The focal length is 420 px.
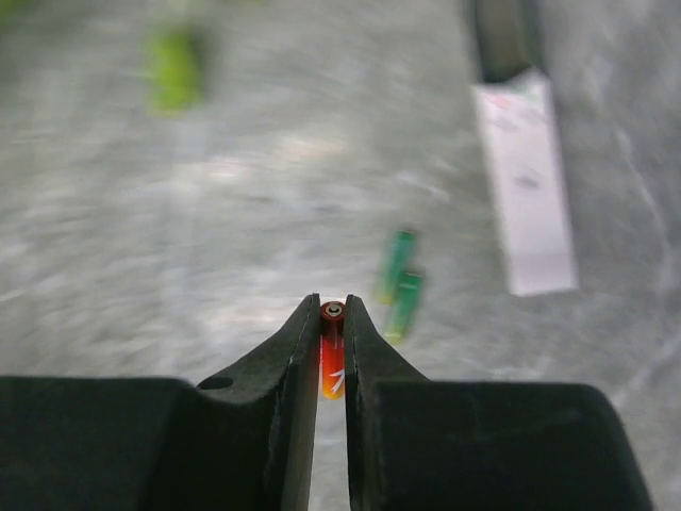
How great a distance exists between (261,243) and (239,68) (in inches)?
4.04

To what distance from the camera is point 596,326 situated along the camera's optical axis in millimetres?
222

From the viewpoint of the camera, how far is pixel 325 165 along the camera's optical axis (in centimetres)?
24.0

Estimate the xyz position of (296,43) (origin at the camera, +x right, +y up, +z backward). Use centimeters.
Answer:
(-2.9, 11.6, -23.0)

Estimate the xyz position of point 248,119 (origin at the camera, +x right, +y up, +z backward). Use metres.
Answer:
(-0.059, 0.078, -0.245)

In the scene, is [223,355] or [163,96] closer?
[163,96]

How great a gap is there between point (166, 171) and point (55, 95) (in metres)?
0.094

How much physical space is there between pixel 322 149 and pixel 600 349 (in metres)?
0.188

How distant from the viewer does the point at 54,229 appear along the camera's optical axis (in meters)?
0.297

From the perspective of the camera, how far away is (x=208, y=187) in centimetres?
26.1

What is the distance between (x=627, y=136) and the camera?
0.201 meters

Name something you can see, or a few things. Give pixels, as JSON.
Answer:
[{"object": "red-orange battery", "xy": [333, 362]}]

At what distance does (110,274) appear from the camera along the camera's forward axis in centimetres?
29.3

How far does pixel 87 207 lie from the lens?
0.286m

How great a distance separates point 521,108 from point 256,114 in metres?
0.144

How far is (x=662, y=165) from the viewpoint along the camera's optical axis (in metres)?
0.200

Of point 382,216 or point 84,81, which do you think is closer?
point 382,216

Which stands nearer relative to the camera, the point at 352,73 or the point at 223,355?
the point at 352,73
